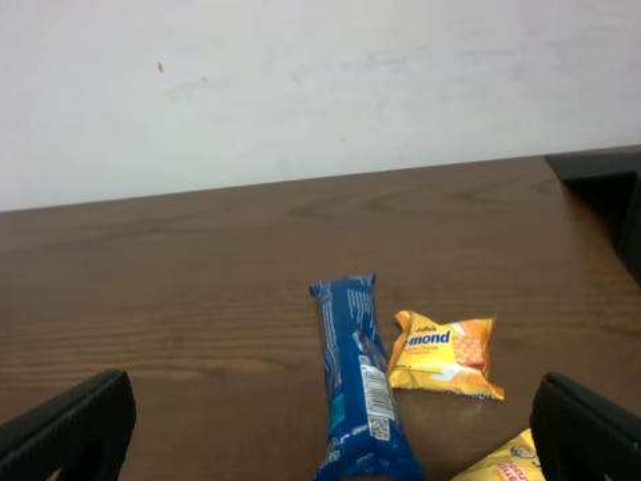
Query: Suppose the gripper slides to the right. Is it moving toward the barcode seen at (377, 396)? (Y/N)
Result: Y
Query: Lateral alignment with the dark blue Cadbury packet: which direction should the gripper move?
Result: right
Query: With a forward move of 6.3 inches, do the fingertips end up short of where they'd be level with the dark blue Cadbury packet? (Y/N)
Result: N
